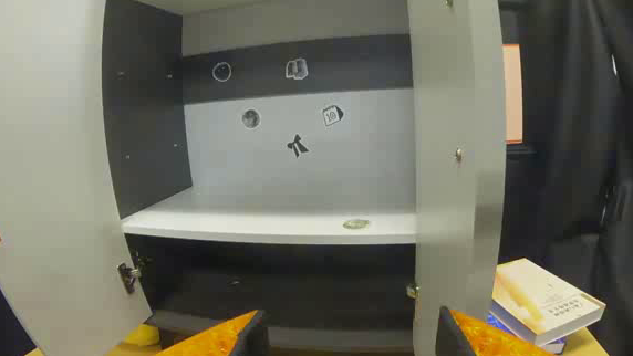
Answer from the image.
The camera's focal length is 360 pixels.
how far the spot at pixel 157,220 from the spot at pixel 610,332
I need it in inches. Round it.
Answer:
47 in.
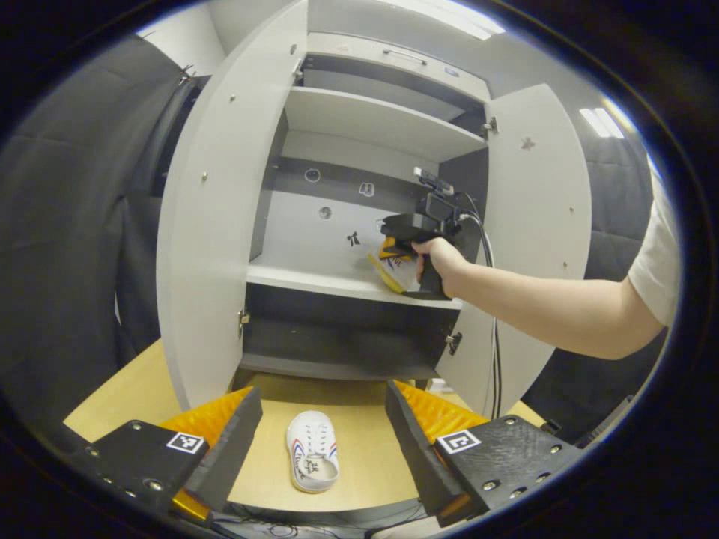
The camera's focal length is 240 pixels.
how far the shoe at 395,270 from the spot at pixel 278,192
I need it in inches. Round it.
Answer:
15 in.
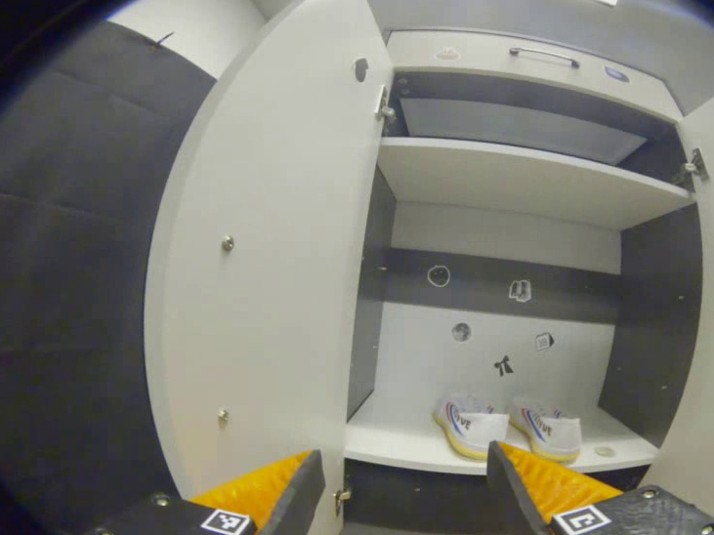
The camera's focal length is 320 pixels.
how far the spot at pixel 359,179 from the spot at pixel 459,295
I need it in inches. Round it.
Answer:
15 in.
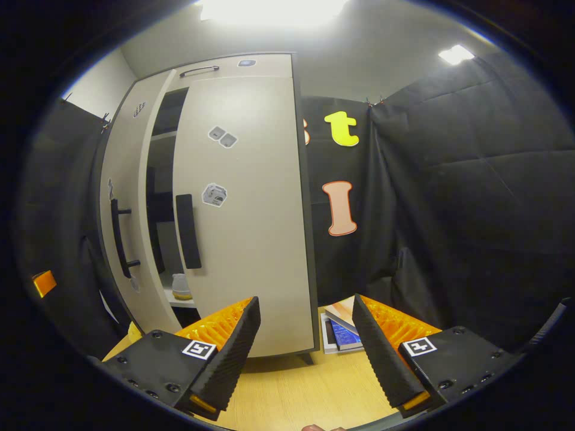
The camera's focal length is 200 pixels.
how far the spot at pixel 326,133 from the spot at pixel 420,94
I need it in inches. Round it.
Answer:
24 in.
